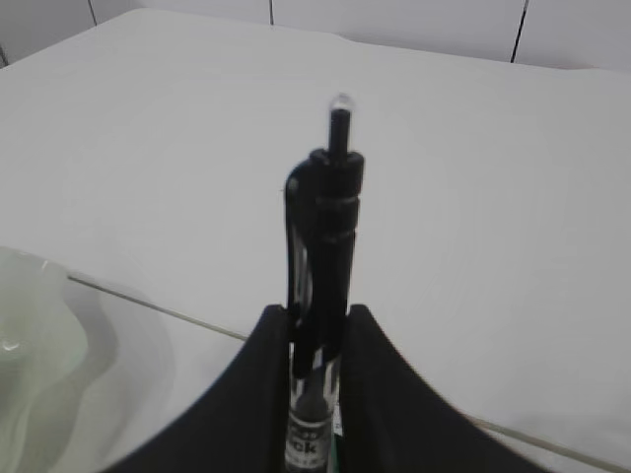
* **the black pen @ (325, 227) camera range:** 9.6 centimetres
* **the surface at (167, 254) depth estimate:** 41.0 centimetres
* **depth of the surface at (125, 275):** 39.1 centimetres
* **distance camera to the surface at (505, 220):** 43.5 centimetres
